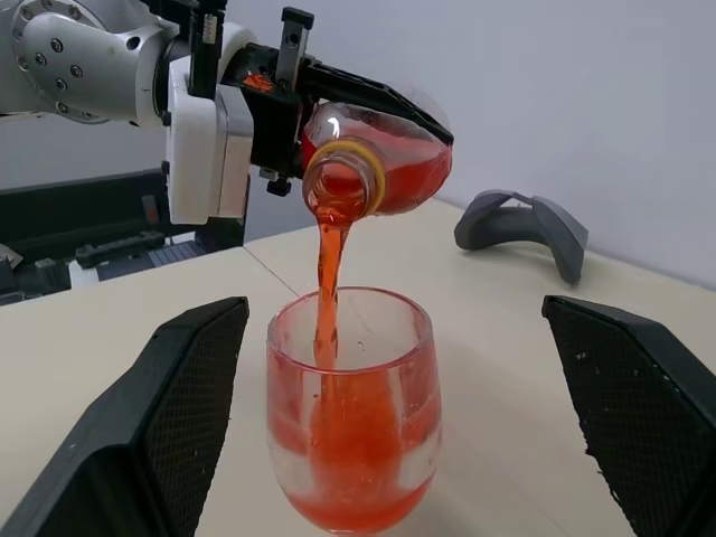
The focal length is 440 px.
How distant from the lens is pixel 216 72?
0.160 metres

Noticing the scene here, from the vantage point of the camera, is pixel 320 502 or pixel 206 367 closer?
pixel 206 367

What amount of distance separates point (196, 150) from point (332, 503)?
0.464 ft

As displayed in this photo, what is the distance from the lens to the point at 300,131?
210 millimetres

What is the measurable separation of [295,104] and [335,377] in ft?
0.402

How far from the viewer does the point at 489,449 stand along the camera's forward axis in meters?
0.317

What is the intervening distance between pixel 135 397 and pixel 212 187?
11.7 centimetres

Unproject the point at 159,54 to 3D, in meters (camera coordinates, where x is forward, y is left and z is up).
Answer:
(0.212, 0.093, 0.104)

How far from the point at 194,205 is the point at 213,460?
0.367ft

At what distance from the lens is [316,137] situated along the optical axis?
0.187 metres

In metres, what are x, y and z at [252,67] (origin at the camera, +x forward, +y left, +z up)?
(0.207, 0.047, 0.095)

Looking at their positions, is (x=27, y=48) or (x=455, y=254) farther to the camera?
(x=455, y=254)

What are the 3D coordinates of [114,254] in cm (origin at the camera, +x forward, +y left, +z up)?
(95.0, 51.5, 3.0)

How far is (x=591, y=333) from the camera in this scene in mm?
83

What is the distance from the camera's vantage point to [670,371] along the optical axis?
0.211ft

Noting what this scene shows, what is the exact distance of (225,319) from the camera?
86 mm

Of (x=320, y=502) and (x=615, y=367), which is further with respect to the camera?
(x=320, y=502)

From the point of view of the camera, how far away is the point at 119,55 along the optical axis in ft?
0.681

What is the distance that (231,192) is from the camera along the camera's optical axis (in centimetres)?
17.0

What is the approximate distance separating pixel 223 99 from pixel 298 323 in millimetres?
92

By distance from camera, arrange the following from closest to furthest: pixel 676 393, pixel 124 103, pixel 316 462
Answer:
pixel 676 393, pixel 316 462, pixel 124 103

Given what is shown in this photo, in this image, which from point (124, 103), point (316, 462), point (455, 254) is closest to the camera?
point (316, 462)
